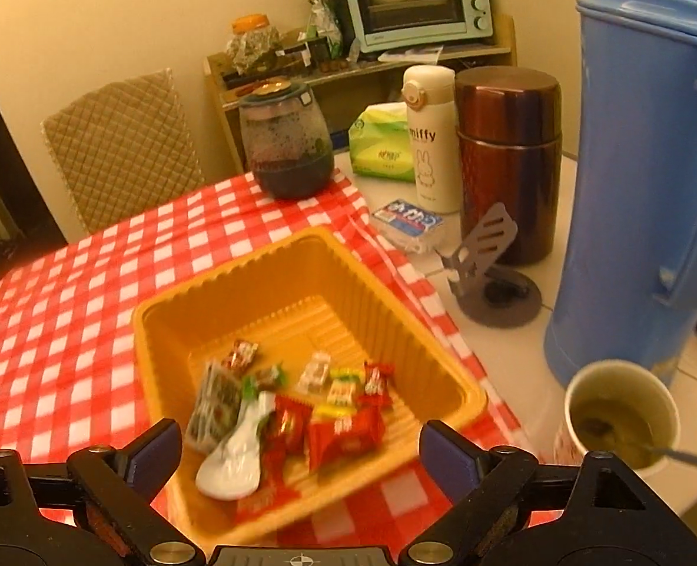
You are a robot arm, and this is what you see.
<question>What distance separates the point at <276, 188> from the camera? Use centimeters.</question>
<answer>62.9 cm</answer>
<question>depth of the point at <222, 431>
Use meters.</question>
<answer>0.318 m</answer>
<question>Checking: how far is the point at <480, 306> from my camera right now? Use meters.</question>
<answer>0.420 m</answer>
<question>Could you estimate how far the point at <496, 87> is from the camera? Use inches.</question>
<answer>14.3 in</answer>
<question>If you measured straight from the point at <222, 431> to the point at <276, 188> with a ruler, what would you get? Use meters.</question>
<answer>0.401 m</answer>
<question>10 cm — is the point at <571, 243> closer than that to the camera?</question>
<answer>No</answer>
